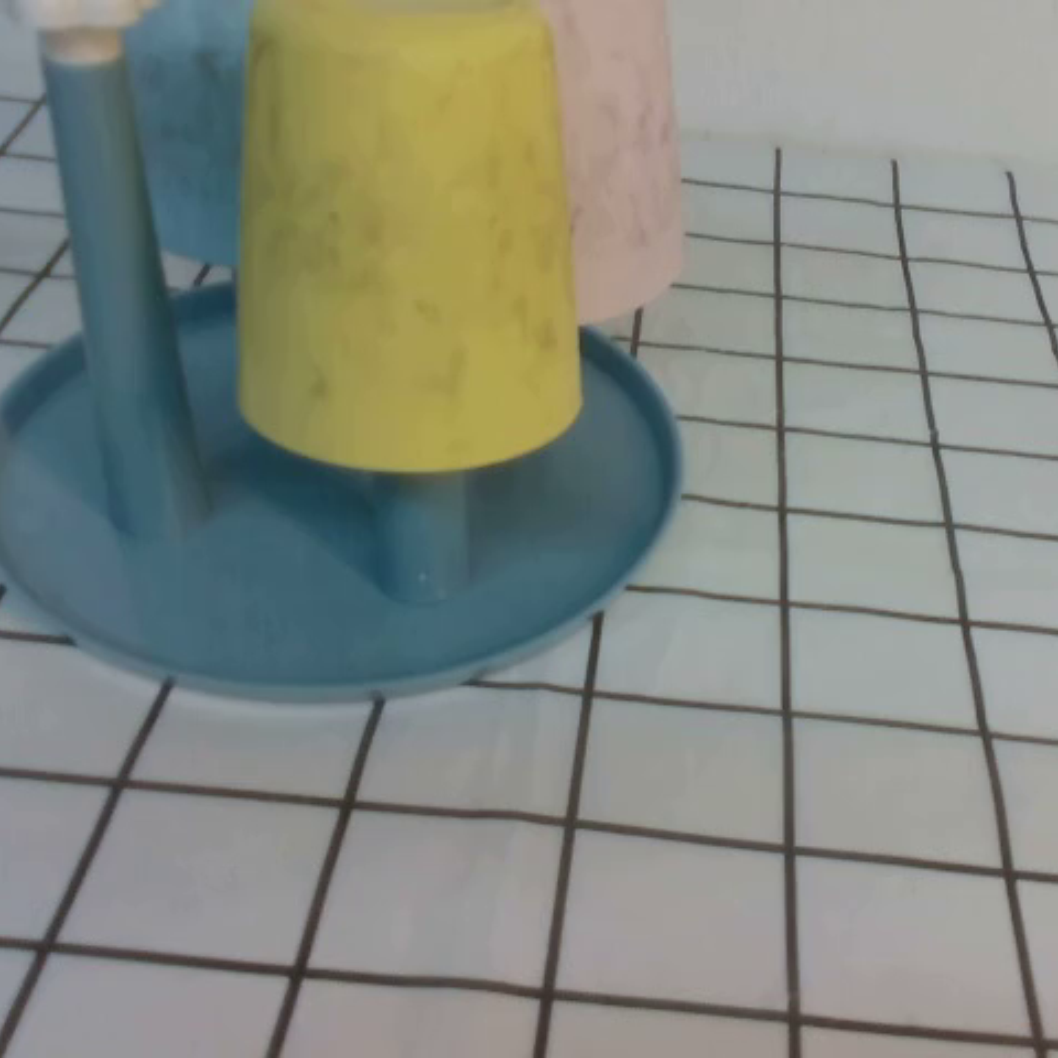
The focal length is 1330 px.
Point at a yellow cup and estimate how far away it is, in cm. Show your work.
Pixel: (408, 320)
Endpoints: (243, 235), (567, 235)
Apparent size = 567 - 243 = 324 px
Physical size ≈ 6.5 cm
Depth = focal length × physical size / apparent size = 1330 × 6.5 / 324 = 26.7 cm
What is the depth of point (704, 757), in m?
0.31
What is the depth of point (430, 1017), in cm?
25.8
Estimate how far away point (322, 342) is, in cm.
26.7
